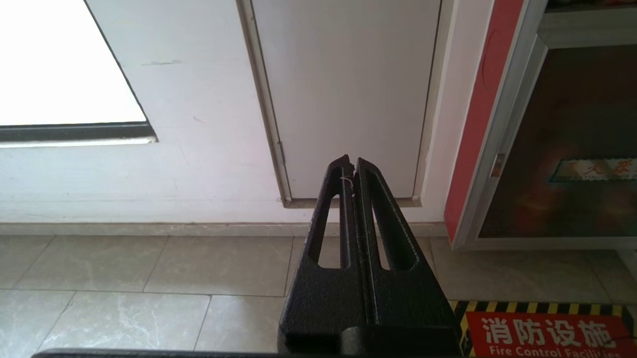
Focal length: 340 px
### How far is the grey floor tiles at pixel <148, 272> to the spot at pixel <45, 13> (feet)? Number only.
3.3

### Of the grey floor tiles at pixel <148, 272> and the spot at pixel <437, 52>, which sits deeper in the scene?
grey floor tiles at pixel <148, 272>

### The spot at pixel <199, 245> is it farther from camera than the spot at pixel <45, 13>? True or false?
true

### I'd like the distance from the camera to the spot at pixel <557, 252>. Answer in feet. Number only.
4.4

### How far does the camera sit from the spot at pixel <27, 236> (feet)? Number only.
5.4

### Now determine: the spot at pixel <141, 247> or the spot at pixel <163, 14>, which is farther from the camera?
spot at pixel <141, 247>

